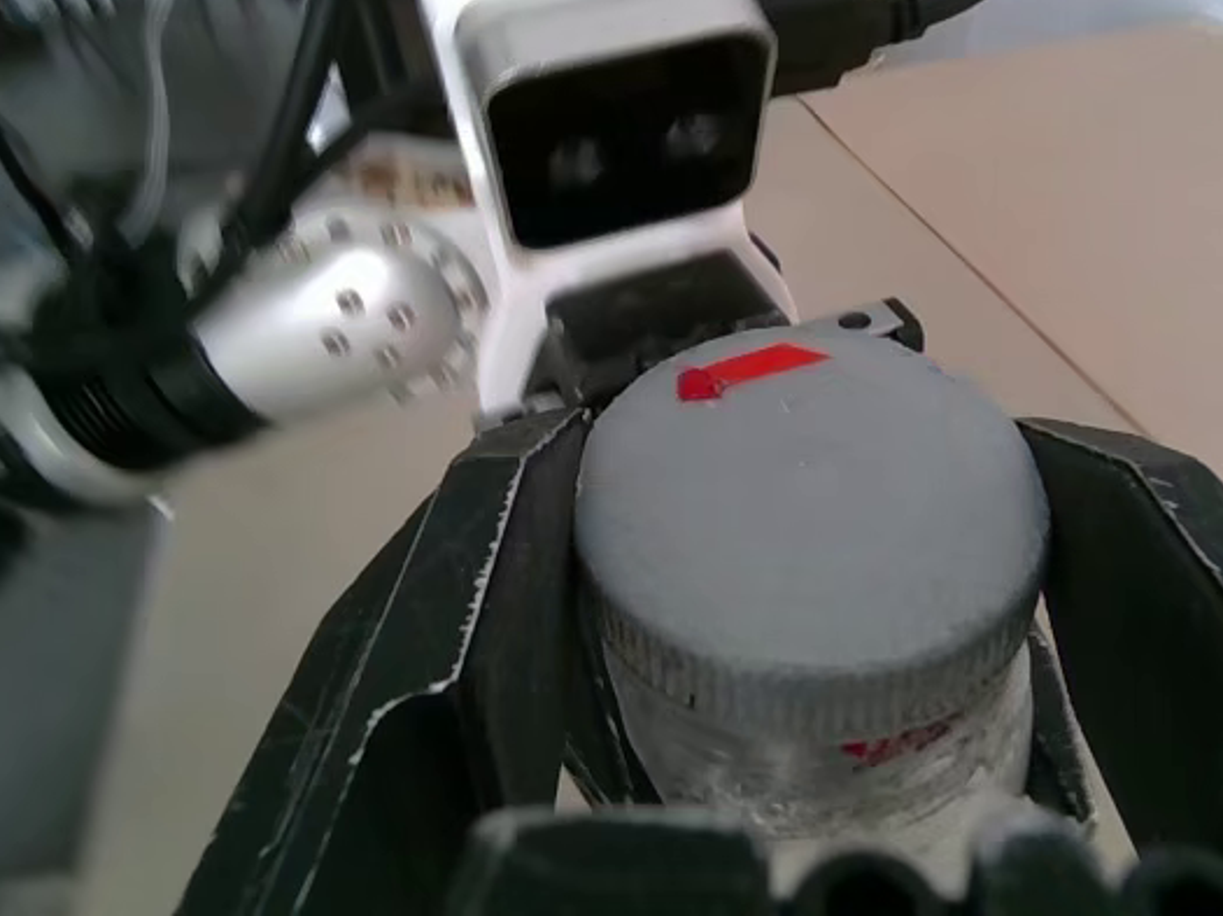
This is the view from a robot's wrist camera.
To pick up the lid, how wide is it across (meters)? I'd estimate 0.044 metres.
